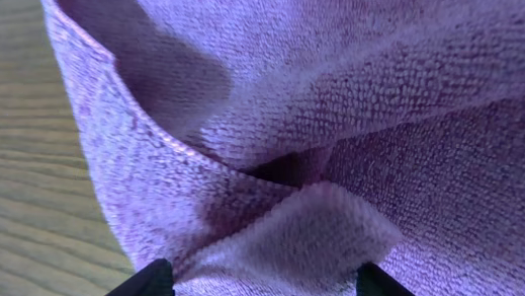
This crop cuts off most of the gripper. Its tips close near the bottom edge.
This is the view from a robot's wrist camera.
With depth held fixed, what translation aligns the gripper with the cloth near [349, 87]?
Right by 2.1 centimeters, then up by 5.5 centimeters.
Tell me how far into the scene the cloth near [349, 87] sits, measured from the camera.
8.1 centimeters.
